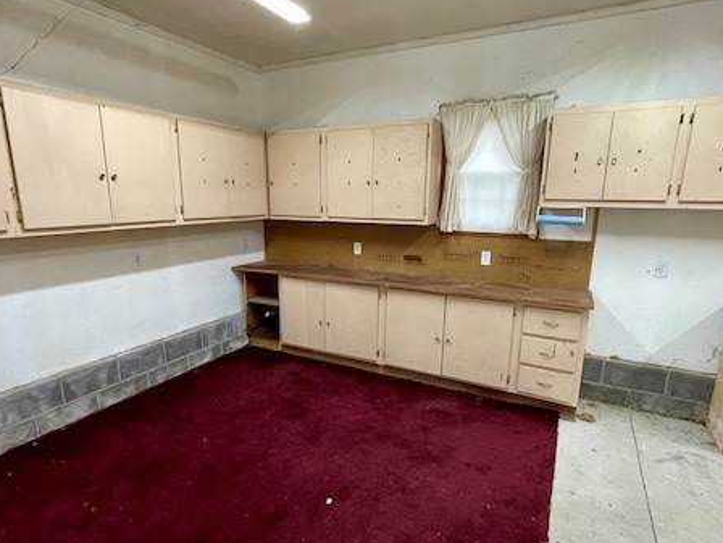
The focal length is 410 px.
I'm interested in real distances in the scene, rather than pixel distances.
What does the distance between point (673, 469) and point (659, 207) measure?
65.4 inches

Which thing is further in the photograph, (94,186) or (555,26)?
(555,26)

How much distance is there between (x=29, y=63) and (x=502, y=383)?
3.96 meters

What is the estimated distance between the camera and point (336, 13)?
10.5ft

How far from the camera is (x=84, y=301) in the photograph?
9.98ft

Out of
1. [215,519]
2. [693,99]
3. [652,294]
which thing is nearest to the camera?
[215,519]

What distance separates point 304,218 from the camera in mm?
4106

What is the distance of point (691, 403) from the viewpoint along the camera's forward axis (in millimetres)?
3105

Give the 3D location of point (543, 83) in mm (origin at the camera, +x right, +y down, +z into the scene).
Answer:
(1422, -1467, 3371)

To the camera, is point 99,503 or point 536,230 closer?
point 99,503

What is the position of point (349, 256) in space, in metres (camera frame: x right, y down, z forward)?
(-0.13, -0.15, 4.26)

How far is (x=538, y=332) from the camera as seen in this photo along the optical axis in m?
3.10

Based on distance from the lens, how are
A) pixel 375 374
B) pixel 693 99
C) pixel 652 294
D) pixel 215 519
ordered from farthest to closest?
pixel 375 374, pixel 652 294, pixel 693 99, pixel 215 519

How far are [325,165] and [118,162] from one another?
170 centimetres

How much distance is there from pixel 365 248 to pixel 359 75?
165 cm

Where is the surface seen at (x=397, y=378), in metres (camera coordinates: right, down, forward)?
(0.33, 0.99, 3.74)

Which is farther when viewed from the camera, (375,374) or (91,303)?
(375,374)

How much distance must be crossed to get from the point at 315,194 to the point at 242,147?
79 cm

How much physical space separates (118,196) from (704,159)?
3853 millimetres

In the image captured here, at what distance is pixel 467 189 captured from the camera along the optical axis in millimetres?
3696

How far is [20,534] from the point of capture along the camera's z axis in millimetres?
1922

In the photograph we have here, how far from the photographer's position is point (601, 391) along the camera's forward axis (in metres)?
3.35

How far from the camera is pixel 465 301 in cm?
332
